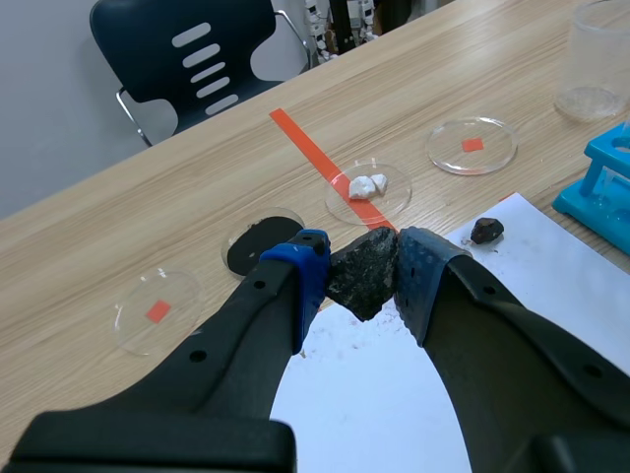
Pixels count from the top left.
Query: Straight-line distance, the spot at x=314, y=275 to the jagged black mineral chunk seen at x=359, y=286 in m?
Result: 0.02 m.
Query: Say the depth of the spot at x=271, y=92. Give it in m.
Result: 0.58 m.
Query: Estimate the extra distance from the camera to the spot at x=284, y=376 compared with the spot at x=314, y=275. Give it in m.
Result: 0.18 m.
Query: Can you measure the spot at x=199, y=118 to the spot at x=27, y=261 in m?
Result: 0.78 m.
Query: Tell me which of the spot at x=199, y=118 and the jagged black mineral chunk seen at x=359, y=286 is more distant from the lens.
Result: The spot at x=199, y=118.
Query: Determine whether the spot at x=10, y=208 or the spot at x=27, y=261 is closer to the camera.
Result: The spot at x=27, y=261.
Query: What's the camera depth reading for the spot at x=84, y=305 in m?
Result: 0.39 m.
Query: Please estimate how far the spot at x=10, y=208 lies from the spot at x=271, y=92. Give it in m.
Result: 1.19 m.
